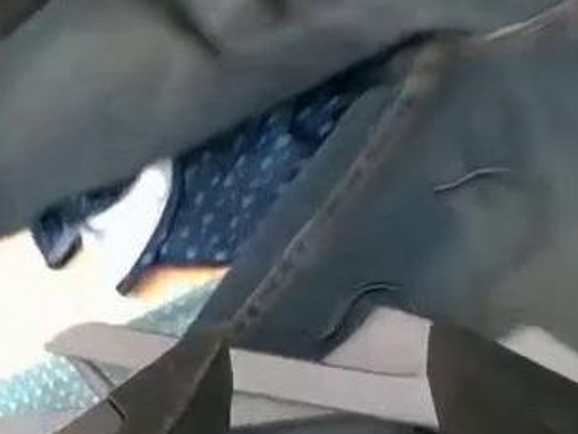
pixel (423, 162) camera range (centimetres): 30.1
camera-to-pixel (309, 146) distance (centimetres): 32.3
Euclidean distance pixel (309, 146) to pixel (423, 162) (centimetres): 5.9
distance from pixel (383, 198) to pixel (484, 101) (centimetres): 6.5
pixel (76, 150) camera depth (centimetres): 38.9
